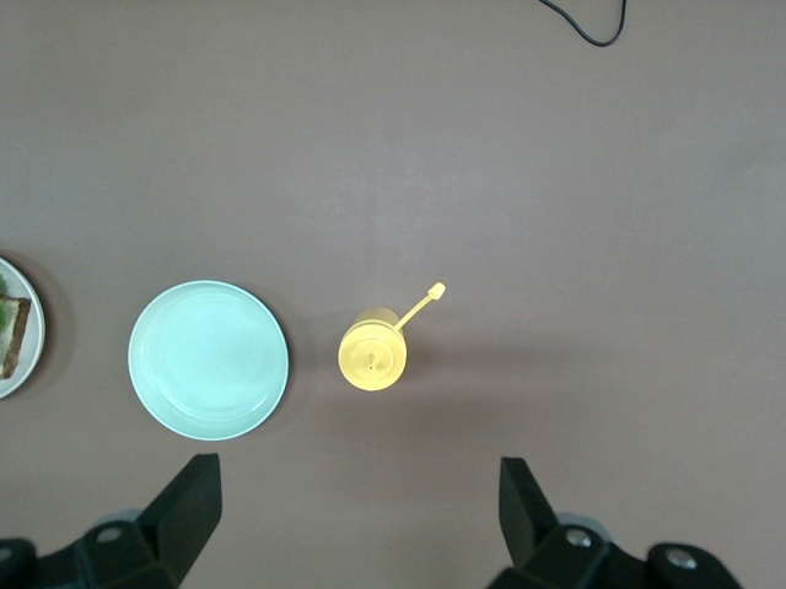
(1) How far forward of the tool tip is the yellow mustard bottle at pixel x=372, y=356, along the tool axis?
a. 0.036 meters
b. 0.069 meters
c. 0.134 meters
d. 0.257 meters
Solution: d. 0.257 meters
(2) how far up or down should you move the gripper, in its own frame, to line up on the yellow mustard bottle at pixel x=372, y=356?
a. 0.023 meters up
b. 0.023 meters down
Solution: b. 0.023 meters down
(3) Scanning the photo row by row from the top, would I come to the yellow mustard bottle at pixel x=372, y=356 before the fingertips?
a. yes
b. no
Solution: a. yes
